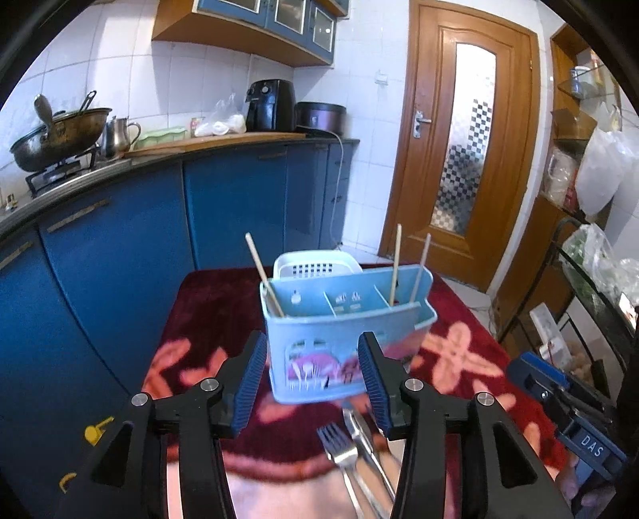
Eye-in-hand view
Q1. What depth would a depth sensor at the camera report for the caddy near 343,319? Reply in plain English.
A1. The depth of the caddy near 343,319 is 7.9 in.

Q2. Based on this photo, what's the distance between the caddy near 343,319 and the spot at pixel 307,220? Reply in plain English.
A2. The 3D distance between the caddy near 343,319 and the spot at pixel 307,220 comes to 41.3 in.

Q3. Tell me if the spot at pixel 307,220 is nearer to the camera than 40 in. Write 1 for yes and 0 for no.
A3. 0

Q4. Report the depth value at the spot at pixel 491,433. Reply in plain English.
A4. Along the camera's viewing axis, the spot at pixel 491,433 is 1.9 in out.

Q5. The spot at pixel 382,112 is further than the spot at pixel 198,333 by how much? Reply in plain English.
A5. Compared with the spot at pixel 198,333, the spot at pixel 382,112 is farther from the lens by 35.9 in.

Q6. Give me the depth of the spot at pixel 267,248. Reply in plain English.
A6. The scene depth at the spot at pixel 267,248 is 38.3 in.

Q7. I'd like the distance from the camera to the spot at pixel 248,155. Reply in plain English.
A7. The estimated depth of the spot at pixel 248,155 from the camera is 27.0 in.

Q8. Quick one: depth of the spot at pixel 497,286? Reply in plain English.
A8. The estimated depth of the spot at pixel 497,286 from the camera is 52.7 in.

